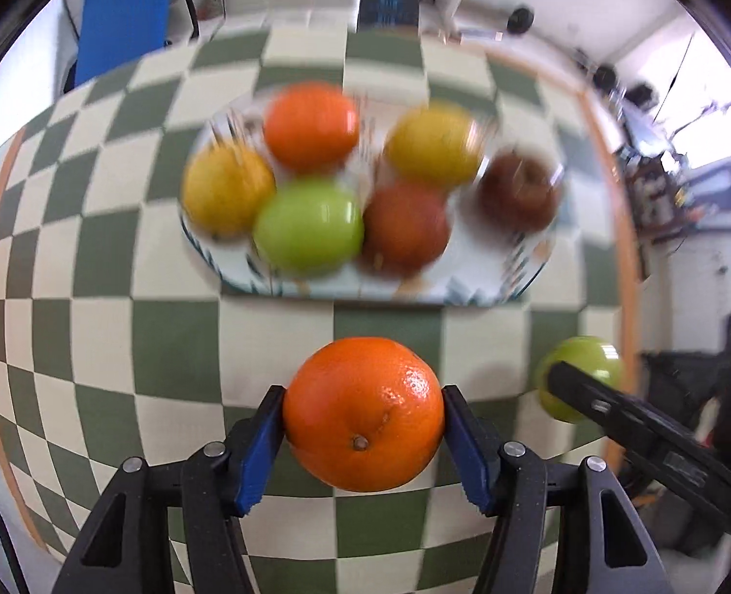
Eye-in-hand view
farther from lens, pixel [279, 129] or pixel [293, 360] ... pixel [293, 360]
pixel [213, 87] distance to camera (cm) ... 19.3
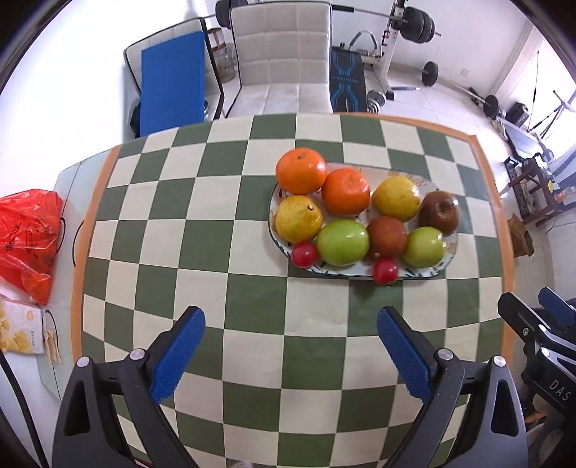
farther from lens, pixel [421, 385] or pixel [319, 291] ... pixel [319, 291]
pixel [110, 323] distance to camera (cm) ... 26.1
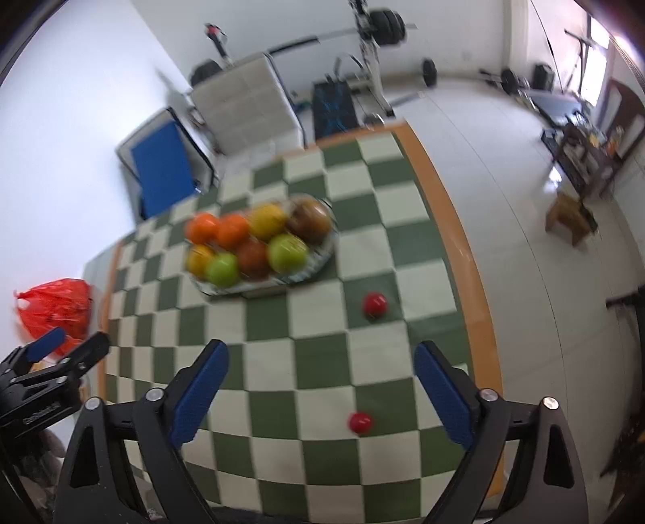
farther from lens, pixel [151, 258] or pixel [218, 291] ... pixel [151, 258]
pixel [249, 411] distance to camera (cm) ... 31.1
